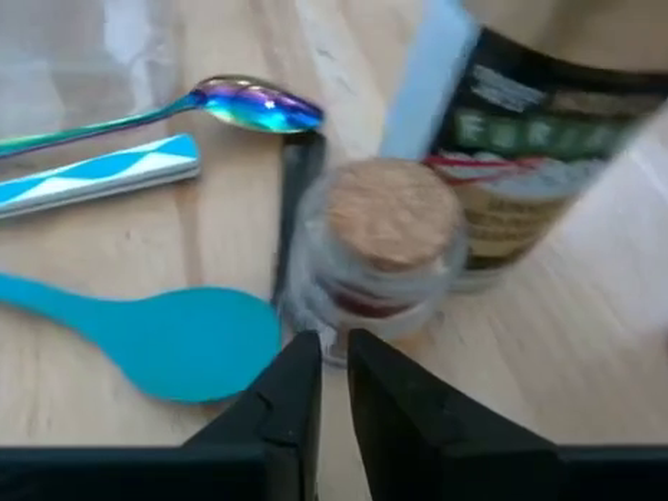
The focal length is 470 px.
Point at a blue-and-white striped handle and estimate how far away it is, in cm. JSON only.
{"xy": [39, 178], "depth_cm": 16.2}
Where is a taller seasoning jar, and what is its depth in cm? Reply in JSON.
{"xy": [540, 160], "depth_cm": 9.9}
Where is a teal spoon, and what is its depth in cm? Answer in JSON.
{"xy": [168, 338], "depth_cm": 13.5}
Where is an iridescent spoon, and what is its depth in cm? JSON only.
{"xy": [254, 104], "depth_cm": 18.0}
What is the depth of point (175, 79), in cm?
20.9
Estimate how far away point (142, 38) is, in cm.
22.4
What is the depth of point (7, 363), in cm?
13.7
